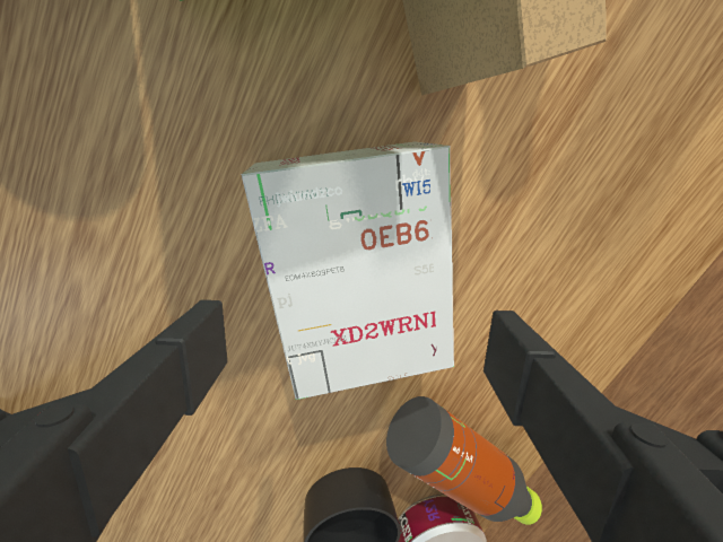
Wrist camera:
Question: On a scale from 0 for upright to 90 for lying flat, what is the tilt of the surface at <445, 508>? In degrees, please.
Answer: 0

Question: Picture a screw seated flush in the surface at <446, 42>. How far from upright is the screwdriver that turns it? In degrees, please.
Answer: 90

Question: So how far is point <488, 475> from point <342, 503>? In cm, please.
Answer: 11.7

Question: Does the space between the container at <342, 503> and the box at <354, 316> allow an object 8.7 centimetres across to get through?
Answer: Yes.

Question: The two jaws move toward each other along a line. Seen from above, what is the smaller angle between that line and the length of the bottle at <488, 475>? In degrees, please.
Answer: 42

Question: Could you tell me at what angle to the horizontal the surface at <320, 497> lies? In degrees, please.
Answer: 87

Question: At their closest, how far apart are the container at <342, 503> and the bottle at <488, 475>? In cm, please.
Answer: 4.0

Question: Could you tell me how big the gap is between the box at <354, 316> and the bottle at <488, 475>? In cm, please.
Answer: 6.0

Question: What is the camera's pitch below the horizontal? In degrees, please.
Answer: 66

